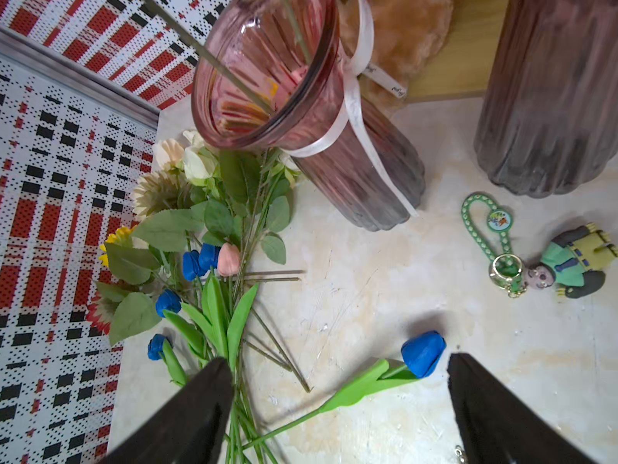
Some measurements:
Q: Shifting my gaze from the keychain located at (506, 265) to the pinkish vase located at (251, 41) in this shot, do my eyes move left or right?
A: left
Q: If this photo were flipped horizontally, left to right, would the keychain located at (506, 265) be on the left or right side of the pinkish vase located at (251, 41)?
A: left
